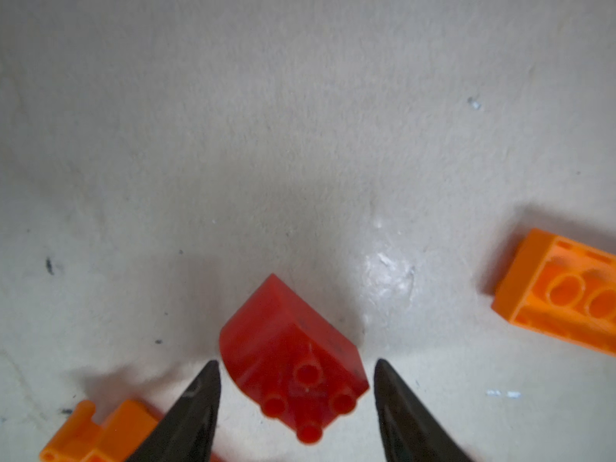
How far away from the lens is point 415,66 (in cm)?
8.1

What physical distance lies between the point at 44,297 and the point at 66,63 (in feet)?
0.263

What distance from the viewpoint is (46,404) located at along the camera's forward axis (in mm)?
109

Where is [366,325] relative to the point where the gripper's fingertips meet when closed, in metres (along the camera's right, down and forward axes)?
(0.027, -0.012, 0.010)

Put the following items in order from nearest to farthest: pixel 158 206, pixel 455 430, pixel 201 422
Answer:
pixel 201 422 < pixel 158 206 < pixel 455 430

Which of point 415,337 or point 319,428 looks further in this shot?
point 415,337

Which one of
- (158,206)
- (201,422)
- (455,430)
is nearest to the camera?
(201,422)

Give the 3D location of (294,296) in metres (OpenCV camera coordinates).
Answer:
(-0.005, 0.023, 0.097)

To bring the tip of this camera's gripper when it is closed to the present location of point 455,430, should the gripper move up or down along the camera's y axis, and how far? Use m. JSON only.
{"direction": "down", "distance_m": 0.037}

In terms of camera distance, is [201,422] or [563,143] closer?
[201,422]

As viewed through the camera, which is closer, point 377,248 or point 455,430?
point 377,248

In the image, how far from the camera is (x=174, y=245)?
93mm

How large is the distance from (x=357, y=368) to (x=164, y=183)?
89 millimetres

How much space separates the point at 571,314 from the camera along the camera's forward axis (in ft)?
0.327

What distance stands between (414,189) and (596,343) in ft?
0.288

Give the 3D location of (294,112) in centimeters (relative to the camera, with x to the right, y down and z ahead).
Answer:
(-0.5, -3.6, 8.3)

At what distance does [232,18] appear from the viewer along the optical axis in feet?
0.247

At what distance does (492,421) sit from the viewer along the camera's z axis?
0.401 feet

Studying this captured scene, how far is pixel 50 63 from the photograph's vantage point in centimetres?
7.6

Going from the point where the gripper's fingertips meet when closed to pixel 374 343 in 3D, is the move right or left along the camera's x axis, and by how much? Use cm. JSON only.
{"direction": "right", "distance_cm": 3.1}

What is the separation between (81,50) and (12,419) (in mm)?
147

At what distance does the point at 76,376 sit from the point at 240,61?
0.134 m

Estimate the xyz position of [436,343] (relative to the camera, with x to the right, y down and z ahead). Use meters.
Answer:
(0.053, 0.044, 0.110)

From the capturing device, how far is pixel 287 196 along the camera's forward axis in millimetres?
91

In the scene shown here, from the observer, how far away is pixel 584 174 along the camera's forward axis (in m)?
0.093

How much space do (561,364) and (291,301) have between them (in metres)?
0.120

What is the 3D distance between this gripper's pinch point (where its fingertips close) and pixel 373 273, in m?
0.043
